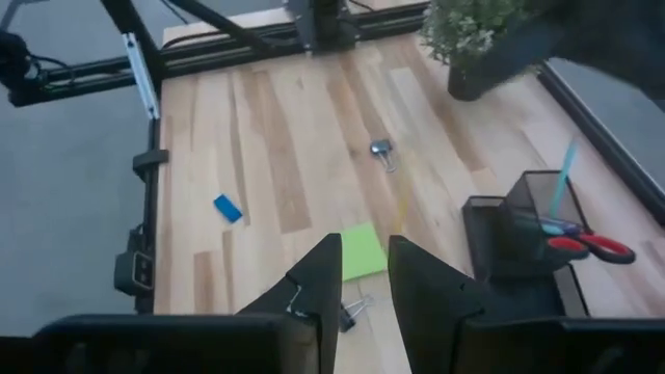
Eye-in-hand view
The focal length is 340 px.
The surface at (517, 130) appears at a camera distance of 59.1 centimeters.
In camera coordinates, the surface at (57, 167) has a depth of 162.0 centimeters.
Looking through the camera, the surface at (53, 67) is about 69.2 centimeters away.
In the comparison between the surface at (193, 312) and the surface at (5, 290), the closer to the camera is the surface at (193, 312).
